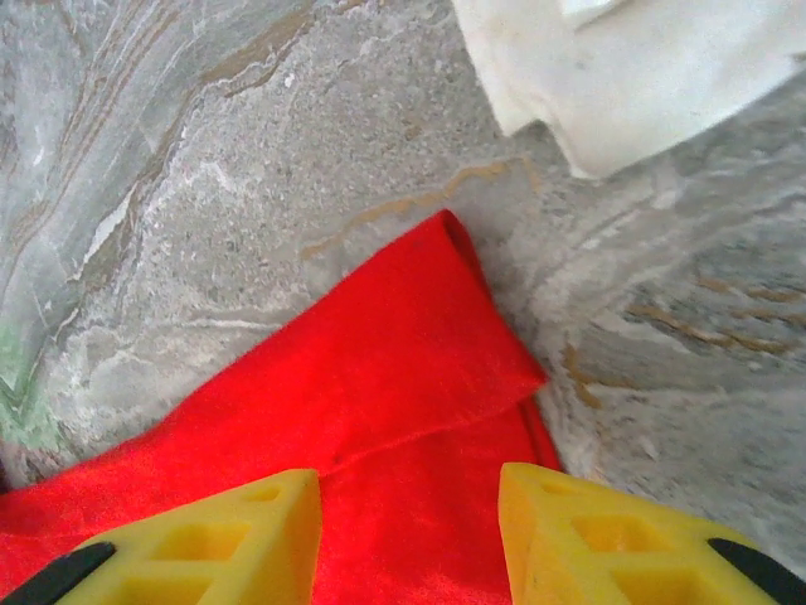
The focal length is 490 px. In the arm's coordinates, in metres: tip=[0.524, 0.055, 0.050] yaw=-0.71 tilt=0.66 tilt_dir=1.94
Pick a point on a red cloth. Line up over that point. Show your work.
Red cloth: at (396, 387)
Spot straight below the gripper: (472, 440)
Offset right in the image ~ -0.020 m
Offset up in the image ~ 0.011 m
Image right, in the arm's axes = (cos(yaw), sin(yaw)) = (cos(-0.71), sin(-0.71)) = (0.758, -0.652)
Image up, in the arm's axes = (-sin(yaw), cos(yaw)) = (0.652, 0.758)
Move = offset right * image right + offset up * image up = -0.020 * (0.758, -0.652) + 0.011 * (0.652, 0.758) = (-0.008, 0.021) m
New position = tip + move = (0.524, 0.055) + (-0.008, 0.021) = (0.516, 0.076) m
Length of the move = sqrt((-0.008)**2 + 0.021**2) = 0.022 m
Lined up to begin with (within 0.02 m)? 0.022 >= 0.02, so no
